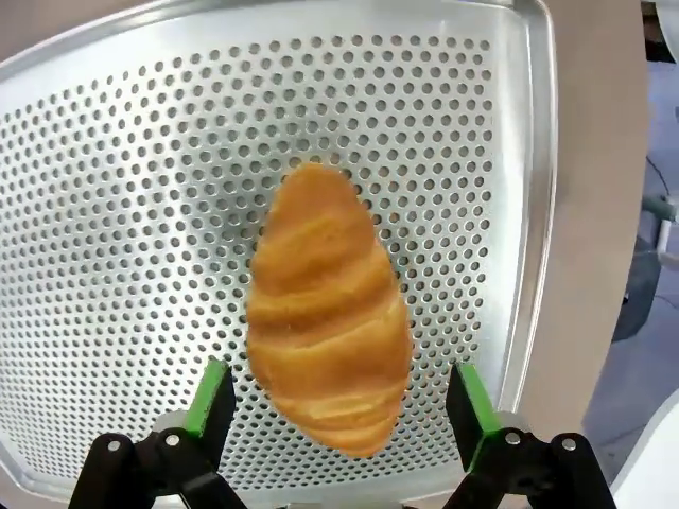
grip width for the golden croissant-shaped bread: 0.064 m
